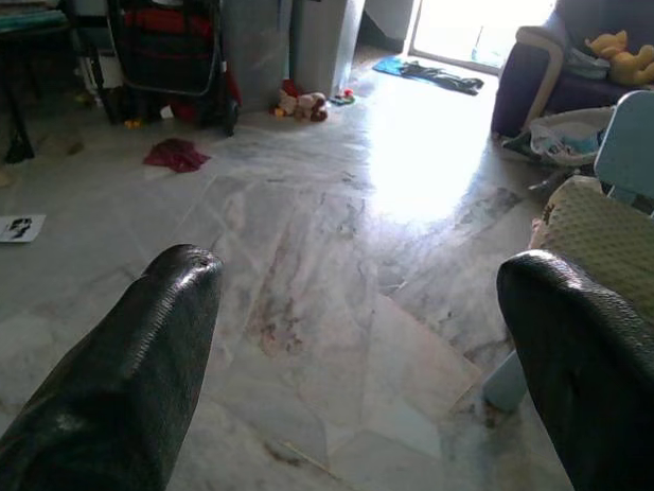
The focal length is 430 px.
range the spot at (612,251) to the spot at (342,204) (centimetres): 88.8
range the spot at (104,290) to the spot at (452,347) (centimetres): 88.8
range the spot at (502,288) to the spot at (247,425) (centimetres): 87.8
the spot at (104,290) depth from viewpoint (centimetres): 108.2
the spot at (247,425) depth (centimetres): 87.6
